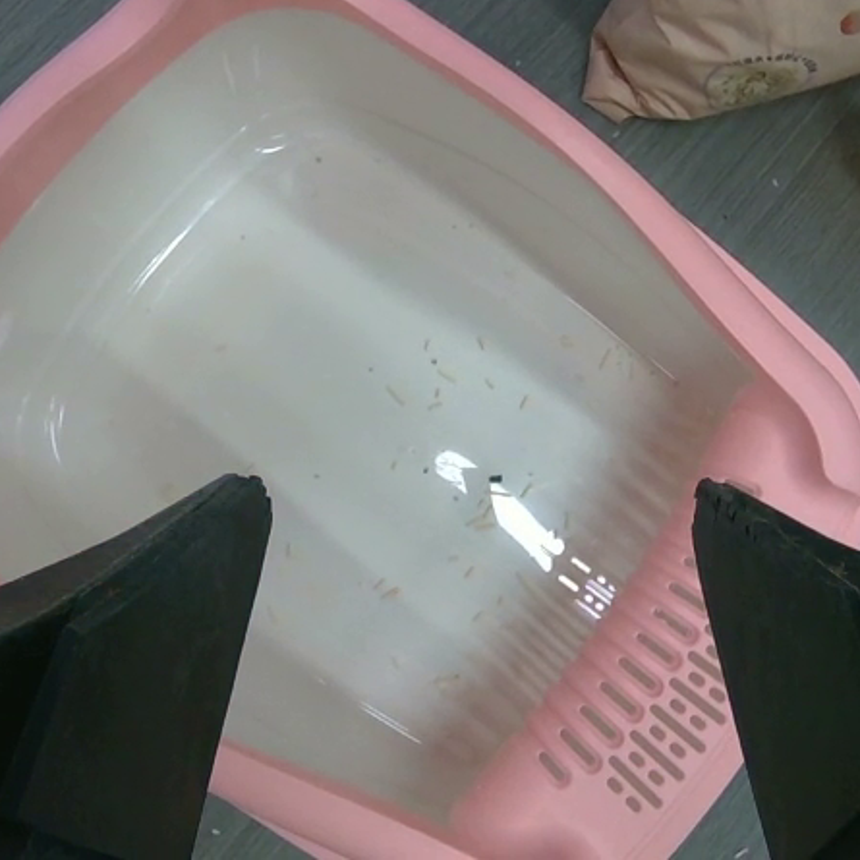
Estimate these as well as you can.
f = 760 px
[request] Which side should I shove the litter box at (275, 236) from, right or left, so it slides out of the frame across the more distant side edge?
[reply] left
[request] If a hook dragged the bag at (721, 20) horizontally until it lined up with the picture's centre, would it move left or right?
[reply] left
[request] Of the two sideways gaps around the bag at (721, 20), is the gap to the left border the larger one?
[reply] yes
